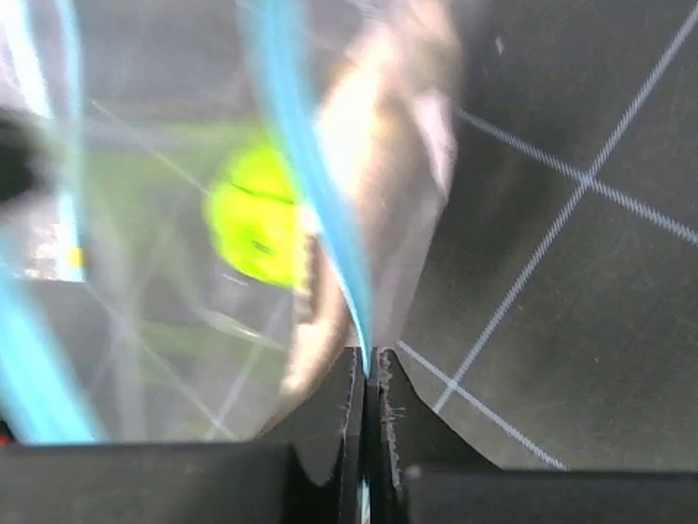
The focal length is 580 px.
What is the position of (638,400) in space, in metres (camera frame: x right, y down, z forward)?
(0.117, 0.056, 0.221)

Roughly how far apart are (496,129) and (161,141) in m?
0.21

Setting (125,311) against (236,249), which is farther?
(125,311)

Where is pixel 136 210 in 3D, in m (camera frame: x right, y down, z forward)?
(-0.131, -0.032, 0.364)

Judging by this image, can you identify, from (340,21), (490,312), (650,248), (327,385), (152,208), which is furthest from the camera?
(152,208)

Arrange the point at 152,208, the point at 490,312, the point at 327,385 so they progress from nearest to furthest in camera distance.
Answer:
the point at 327,385 < the point at 490,312 < the point at 152,208

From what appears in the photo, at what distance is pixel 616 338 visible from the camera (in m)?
0.23

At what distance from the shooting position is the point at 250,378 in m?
0.32

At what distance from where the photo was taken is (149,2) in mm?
396

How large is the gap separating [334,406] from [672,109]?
7.95 inches

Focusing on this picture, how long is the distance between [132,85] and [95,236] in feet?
0.33

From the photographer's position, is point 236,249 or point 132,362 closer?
point 236,249

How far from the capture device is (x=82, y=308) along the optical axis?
39.1cm

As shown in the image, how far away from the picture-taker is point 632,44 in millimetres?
236

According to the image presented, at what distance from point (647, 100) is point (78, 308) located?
35.7 cm

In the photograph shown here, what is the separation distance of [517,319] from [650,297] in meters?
0.06

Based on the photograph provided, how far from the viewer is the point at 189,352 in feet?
1.15

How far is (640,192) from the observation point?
0.749 ft

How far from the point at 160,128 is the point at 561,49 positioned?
24.0 cm

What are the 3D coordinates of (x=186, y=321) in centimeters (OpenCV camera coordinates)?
(-9.8, 3.6, 35.2)

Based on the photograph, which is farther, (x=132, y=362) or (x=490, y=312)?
(x=132, y=362)

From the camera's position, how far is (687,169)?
0.22m

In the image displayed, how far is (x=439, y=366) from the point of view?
0.27 meters
